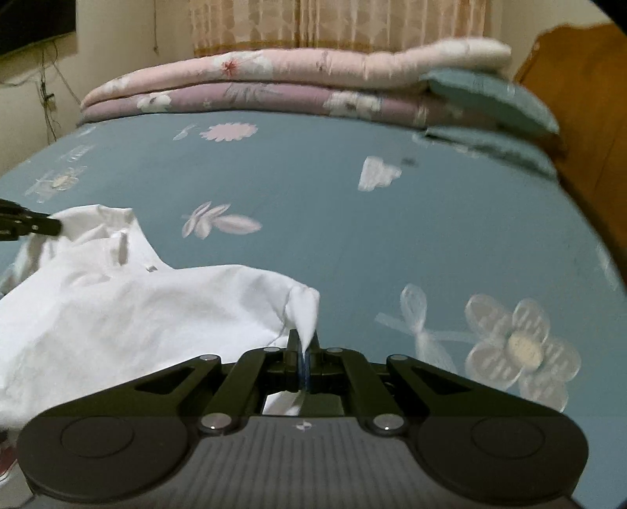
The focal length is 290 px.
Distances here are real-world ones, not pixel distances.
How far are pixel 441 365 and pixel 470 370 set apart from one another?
3.0cm

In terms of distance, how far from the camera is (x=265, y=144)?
583 mm

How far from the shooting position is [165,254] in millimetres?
327

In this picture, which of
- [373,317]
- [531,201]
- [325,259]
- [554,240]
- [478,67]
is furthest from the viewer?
[478,67]

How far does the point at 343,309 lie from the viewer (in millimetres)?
275

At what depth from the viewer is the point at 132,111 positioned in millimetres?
925

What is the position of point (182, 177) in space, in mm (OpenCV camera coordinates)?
(-217, -163, 474)

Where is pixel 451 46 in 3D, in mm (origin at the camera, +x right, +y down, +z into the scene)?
(391, -591, 531)

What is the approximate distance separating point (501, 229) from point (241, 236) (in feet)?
1.271

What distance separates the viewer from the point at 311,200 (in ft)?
1.357

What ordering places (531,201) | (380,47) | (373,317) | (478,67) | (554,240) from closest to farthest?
(373,317) → (554,240) → (531,201) → (478,67) → (380,47)

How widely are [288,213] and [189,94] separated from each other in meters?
0.812

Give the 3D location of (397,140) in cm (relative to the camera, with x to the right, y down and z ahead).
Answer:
(22.7, -31.2, 63.6)

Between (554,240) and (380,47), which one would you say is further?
(380,47)

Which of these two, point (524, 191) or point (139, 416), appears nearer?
point (139, 416)

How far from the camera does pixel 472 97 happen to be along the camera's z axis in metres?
0.581

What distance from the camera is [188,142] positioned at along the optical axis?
2.016 feet

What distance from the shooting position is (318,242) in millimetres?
345

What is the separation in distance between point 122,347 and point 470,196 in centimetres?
53.4

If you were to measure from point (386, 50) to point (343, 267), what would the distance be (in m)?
2.123

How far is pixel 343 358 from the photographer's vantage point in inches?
3.70

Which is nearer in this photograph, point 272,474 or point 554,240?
point 272,474

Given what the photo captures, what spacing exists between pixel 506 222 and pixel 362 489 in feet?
1.627
